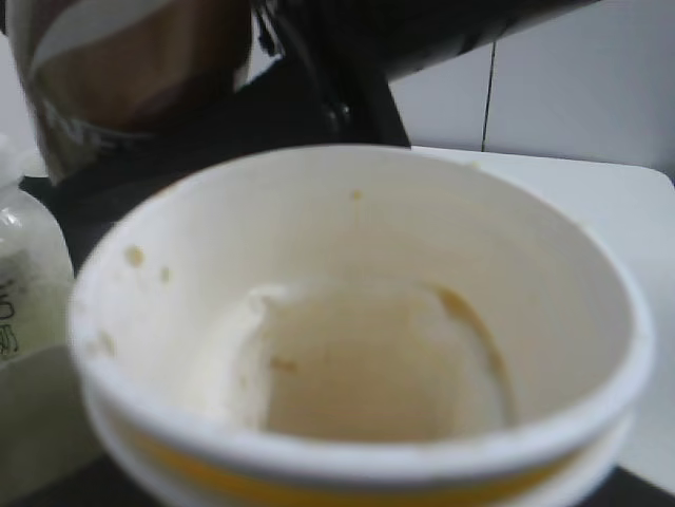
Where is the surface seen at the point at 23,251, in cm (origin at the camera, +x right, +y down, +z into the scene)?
(-13.7, 0.7, 22.8)

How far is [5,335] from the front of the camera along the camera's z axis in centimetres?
23.0

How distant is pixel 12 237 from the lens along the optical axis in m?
0.23

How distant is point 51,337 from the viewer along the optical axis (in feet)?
0.80

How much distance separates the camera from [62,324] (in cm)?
25.0

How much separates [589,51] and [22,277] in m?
0.62

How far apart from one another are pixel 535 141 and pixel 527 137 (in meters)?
0.01

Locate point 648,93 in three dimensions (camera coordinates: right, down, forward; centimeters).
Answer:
(36.0, -16.5, 60.8)

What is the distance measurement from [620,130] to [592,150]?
38 mm

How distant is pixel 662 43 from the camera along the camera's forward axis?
1.907 feet

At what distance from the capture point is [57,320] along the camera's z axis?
0.25 metres

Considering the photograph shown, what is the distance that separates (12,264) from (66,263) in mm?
33

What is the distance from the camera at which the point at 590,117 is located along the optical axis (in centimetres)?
64.1

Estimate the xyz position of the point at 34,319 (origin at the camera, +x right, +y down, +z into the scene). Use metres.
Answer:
(-0.137, 0.038, 0.236)

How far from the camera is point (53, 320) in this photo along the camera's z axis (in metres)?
0.24

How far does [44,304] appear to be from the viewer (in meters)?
0.24
